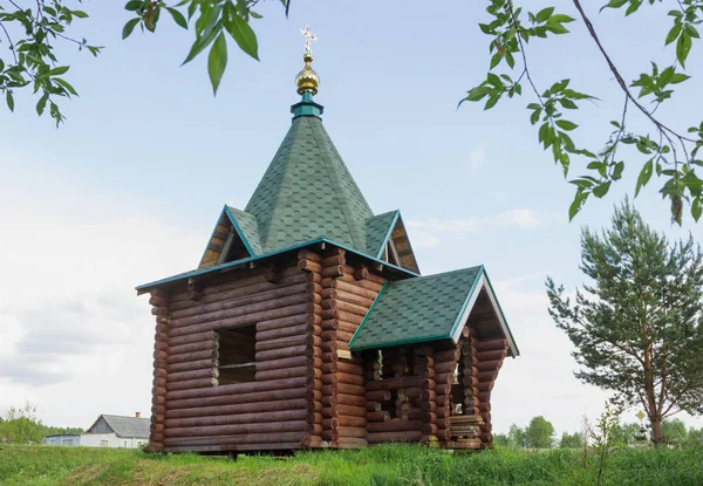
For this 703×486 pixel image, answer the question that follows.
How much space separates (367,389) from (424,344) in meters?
1.83

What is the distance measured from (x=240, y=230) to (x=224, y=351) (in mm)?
4492

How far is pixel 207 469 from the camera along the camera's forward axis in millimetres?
11578

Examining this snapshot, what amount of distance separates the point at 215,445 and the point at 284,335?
3.18 m

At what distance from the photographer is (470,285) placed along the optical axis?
14758mm

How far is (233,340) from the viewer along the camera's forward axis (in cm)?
1873

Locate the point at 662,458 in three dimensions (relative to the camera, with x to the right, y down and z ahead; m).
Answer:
(4.71, 3.27, 10.27)

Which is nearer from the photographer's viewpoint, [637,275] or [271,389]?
[271,389]

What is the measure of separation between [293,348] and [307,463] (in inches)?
135

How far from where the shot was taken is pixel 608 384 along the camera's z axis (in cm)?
2786

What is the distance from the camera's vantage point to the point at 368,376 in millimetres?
14859

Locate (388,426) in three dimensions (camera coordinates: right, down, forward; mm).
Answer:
(780, 3889, 14320)

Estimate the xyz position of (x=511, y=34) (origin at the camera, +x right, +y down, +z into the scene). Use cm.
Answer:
(109, -142, 461)

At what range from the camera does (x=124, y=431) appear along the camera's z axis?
6056 centimetres

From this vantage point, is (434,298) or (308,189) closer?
(434,298)

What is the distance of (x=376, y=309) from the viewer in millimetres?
15422

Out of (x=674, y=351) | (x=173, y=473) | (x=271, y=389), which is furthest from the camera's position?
(x=674, y=351)

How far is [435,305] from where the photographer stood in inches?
577

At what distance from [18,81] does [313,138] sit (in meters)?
13.7

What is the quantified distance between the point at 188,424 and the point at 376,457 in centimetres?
559

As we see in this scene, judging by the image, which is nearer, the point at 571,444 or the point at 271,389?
the point at 571,444

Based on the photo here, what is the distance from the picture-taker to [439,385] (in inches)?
544

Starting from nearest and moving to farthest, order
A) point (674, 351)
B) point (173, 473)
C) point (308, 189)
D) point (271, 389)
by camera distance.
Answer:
point (173, 473)
point (271, 389)
point (308, 189)
point (674, 351)
